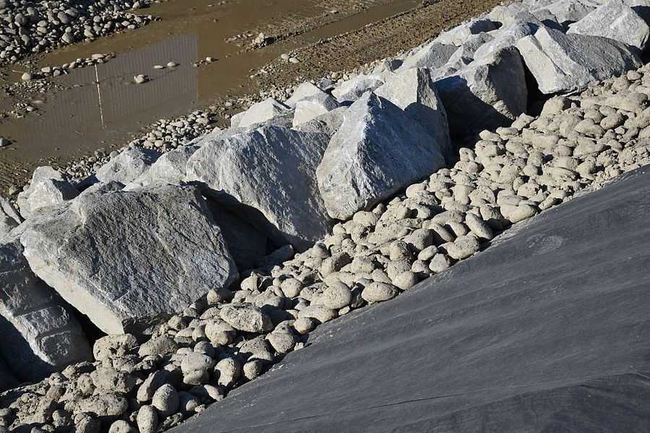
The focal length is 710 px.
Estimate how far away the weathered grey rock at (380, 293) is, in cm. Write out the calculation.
Endpoints: (361, 295), (398, 290)
Physical size ≈ 19.7 cm
Size in the image = √((398 − 361)² + (295 − 290)²) = 37 px
Distance = focal length × physical size ÷ size in the image = 710 × 19.7 ÷ 37 = 378.0 cm
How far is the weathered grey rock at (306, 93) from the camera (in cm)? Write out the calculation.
Endpoints: (283, 102), (317, 86)
Physical size ≈ 36.1 cm
Size in the image = √((317 − 283)² + (102 − 86)²) = 38 px
Distance = focal length × physical size ÷ size in the image = 710 × 36.1 ÷ 38 = 674.5 cm
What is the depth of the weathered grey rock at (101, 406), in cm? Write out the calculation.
Endpoints: (74, 409), (128, 405)
Physical size ≈ 25.0 cm
Size in the image = √((128 − 74)² + (409 − 405)²) = 54 px
Distance = focal length × physical size ÷ size in the image = 710 × 25.0 ÷ 54 = 328.7 cm
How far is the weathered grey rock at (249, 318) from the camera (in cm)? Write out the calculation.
Endpoints: (220, 317), (271, 320)
Physical size ≈ 27.0 cm
Size in the image = √((271 − 220)² + (320 − 317)²) = 51 px
Distance = focal length × physical size ÷ size in the image = 710 × 27.0 ÷ 51 = 375.9 cm
